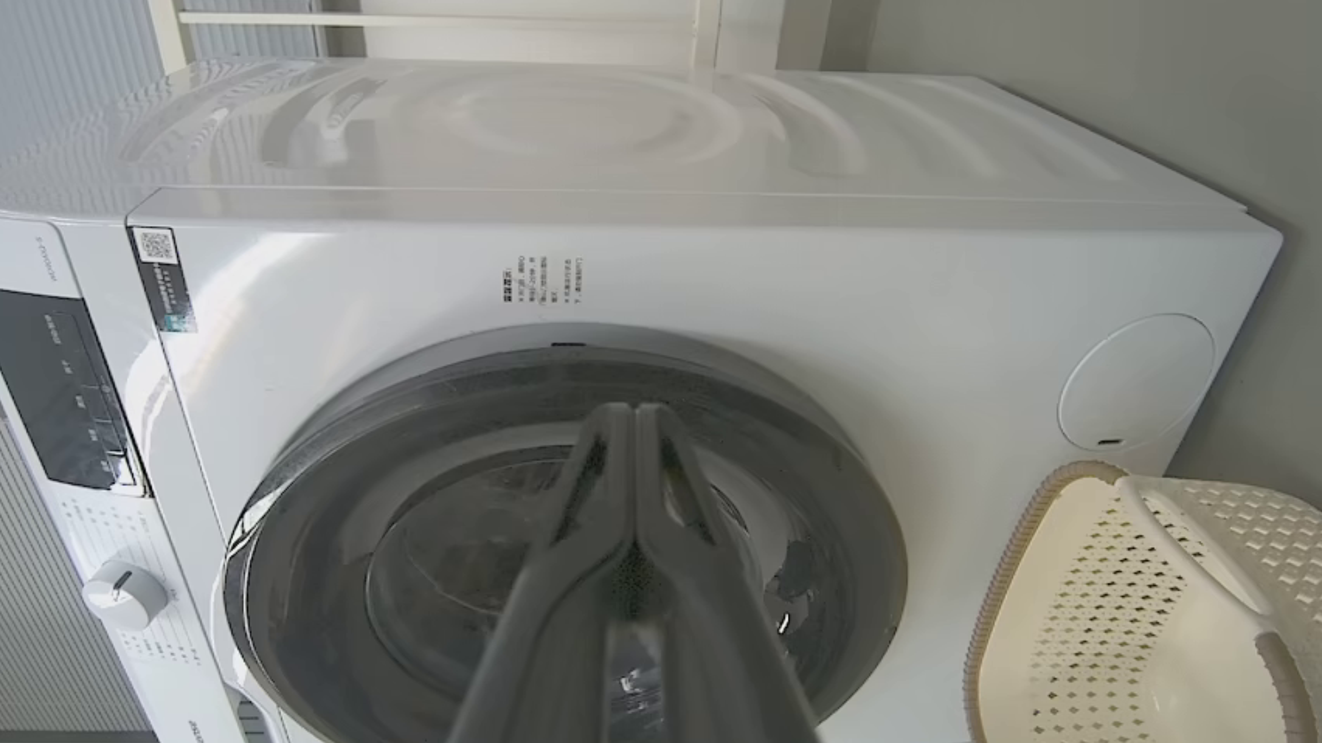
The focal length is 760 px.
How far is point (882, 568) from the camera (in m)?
0.46
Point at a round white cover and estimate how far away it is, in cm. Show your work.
Location: (1135, 382)
Edge pixels: (1070, 440), (1207, 330)
Apparent size = √((1207 − 1070)² + (440 − 330)²) = 176 px
Physical size ≈ 9.9 cm
Distance = focal length × physical size ÷ apparent size = 760 × 9.9 ÷ 176 = 42.8 cm
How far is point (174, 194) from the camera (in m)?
0.41
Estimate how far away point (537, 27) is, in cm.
94.0
